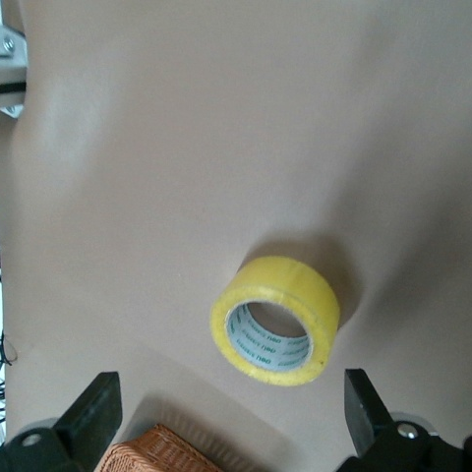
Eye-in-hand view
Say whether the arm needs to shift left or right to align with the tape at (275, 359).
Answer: right
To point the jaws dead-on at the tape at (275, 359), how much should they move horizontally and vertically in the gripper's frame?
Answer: right: 0.028 m, then down: 0.076 m
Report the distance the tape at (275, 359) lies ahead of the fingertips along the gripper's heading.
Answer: roughly 0.184 m
